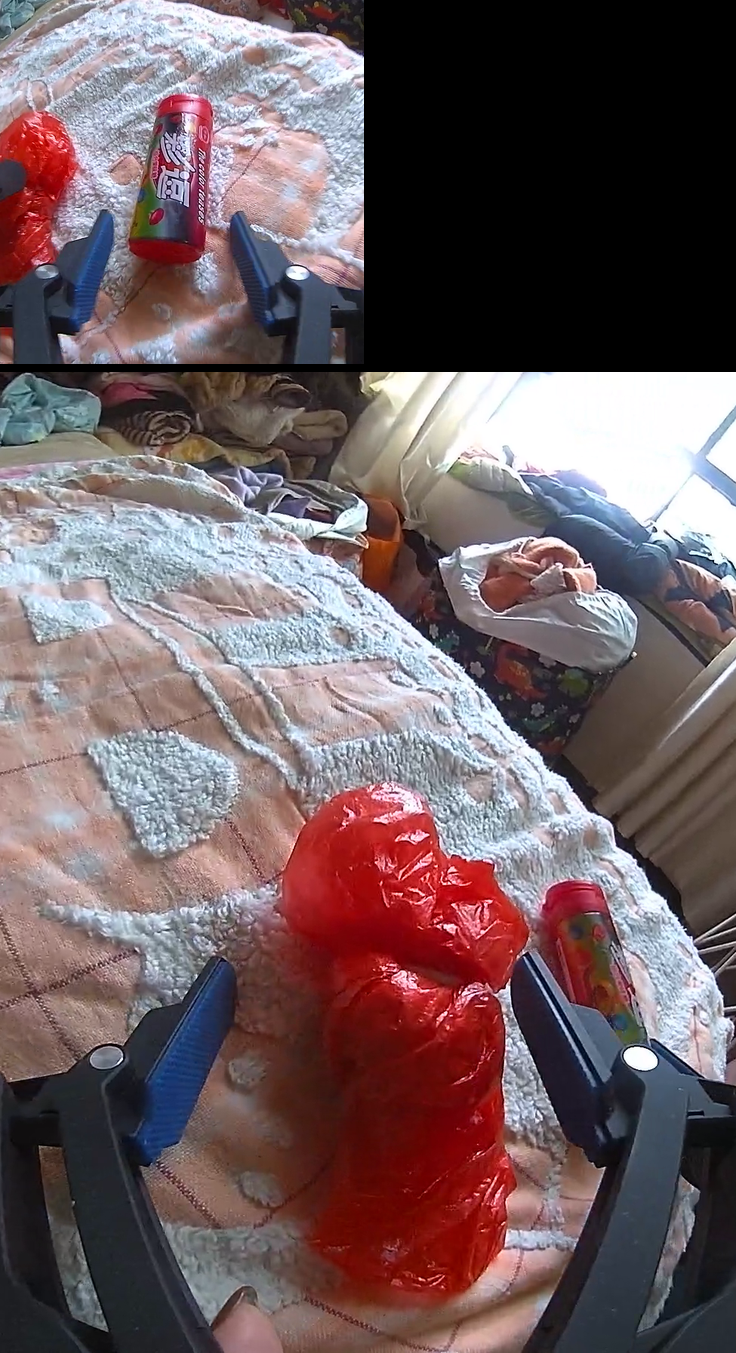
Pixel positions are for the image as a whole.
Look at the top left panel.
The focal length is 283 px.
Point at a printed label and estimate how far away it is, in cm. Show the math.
Position in the image: (177, 184)
Endpoints: (144, 174), (206, 180)
Apparent size = √((206 - 144)² + (180 - 174)²) = 62 px
Actual size ≈ 3.0 cm
Distance from the camera = focal length × actual size / apparent size = 283 × 3.0 / 62 = 13.7 cm
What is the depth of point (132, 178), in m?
0.173
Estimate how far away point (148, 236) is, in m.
0.111
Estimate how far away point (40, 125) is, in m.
0.179
